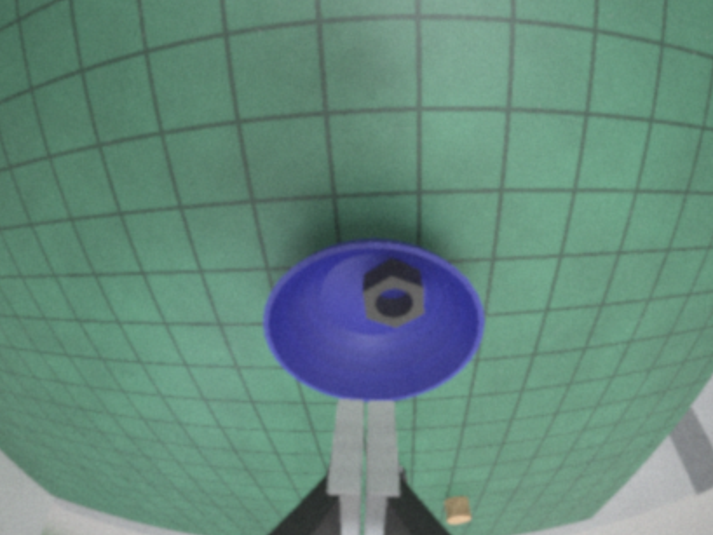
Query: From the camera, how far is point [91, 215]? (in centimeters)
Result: approx. 21.7 centimeters
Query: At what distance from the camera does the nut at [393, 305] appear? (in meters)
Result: approx. 0.231 meters
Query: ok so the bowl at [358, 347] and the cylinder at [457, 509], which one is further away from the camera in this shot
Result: the cylinder
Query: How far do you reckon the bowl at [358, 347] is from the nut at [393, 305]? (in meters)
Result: approx. 0.044 meters
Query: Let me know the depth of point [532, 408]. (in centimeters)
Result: approx. 31.6 centimeters
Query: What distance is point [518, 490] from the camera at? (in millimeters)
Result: approx. 426 millimeters
